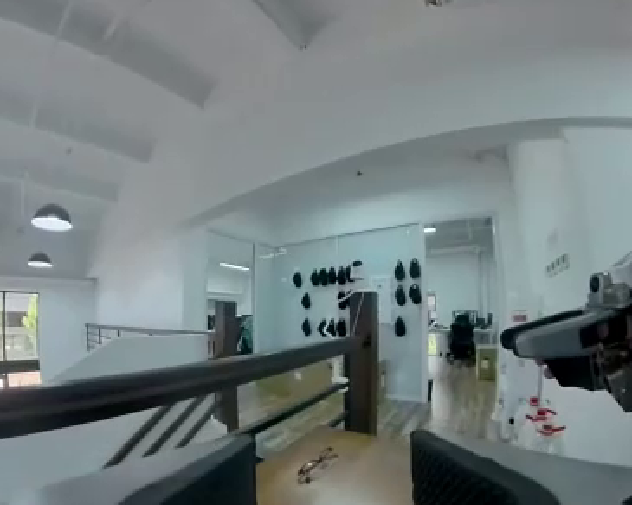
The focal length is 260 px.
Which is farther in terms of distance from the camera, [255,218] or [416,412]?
[255,218]

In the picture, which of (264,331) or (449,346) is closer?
(264,331)

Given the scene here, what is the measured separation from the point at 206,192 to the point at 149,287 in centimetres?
189.8

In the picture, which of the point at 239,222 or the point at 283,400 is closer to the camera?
the point at 283,400

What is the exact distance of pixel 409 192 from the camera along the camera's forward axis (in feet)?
11.181

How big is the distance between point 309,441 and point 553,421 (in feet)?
5.196

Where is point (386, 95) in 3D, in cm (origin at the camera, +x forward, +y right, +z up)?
(162.1, 44.2, 104.4)

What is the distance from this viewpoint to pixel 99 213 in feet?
14.357

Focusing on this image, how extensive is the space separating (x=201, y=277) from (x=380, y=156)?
2619 millimetres

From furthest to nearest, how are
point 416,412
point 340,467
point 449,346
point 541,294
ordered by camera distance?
1. point 449,346
2. point 416,412
3. point 541,294
4. point 340,467

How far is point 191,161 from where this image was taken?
2.839 metres

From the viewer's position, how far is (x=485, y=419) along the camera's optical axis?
1959mm

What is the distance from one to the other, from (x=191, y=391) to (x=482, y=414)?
2.958 metres

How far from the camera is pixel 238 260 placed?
13.586 feet

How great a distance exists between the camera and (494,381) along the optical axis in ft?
10.726

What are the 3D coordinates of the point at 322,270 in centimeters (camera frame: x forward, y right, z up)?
(388.6, 10.2, -26.6)

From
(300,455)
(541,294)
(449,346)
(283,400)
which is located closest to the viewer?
(300,455)

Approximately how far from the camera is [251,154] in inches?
87.68

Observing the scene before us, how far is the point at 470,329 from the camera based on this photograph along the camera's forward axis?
4.923 metres

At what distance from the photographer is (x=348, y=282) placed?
3.637 meters

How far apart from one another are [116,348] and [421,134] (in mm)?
2376

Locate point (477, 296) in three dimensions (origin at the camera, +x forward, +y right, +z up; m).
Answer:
(5.710, 3.967, -0.962)

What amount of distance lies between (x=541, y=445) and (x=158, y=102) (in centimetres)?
464.3
